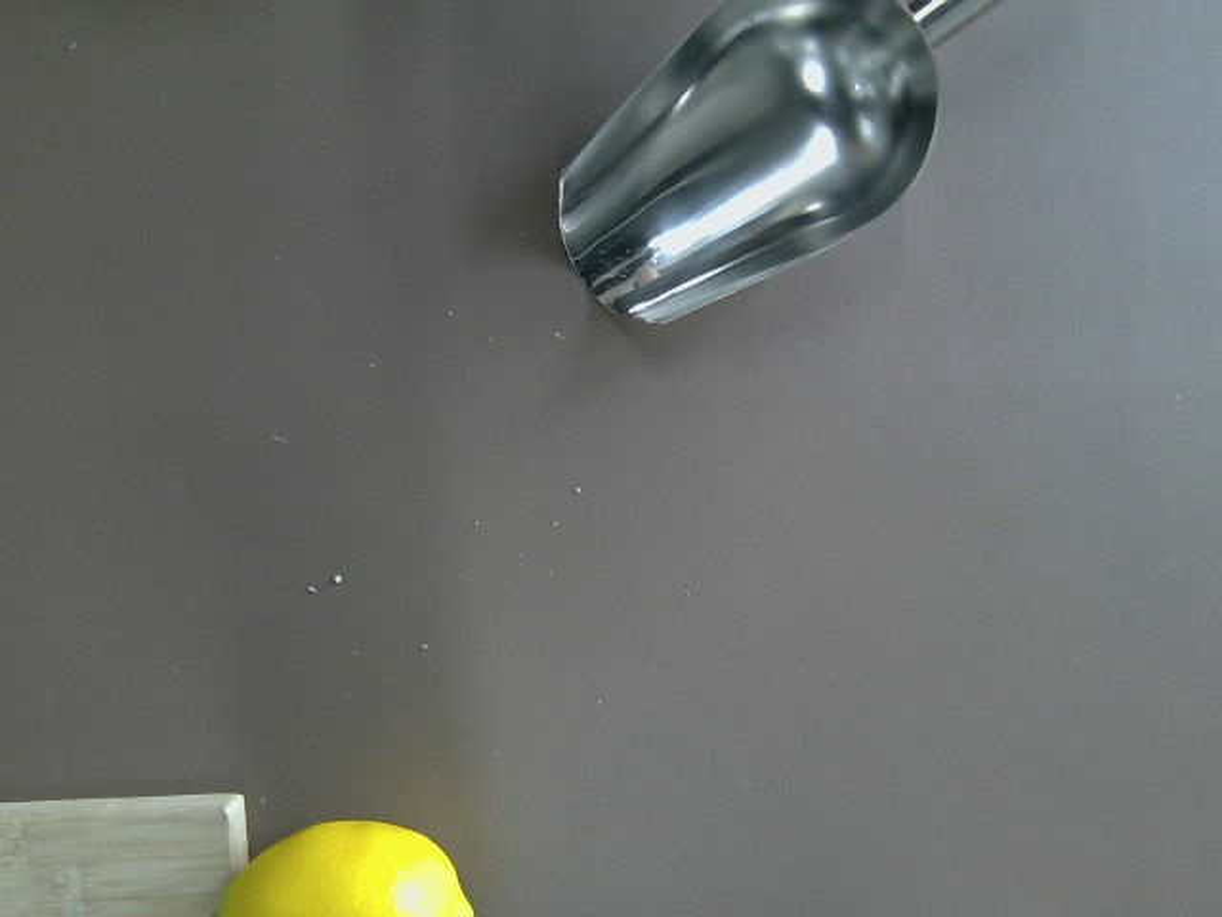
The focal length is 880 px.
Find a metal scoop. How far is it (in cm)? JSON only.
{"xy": [783, 125], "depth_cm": 33.1}
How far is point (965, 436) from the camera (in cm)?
36.6
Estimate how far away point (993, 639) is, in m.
0.368
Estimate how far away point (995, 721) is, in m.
0.369
